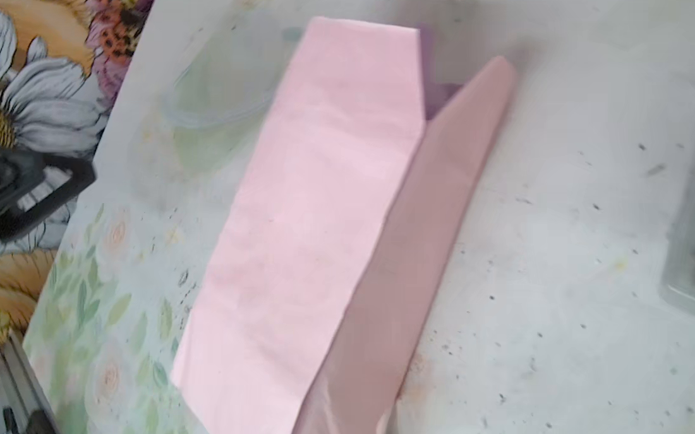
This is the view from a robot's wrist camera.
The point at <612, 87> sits 239 millimetres from the camera.
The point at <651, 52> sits 231 millimetres from the camera.
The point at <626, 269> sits 214 millimetres from the camera.
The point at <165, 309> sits 477 millimetres from the camera.
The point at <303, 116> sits 280 millimetres from the camera.
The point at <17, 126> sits 694 millimetres from the camera.
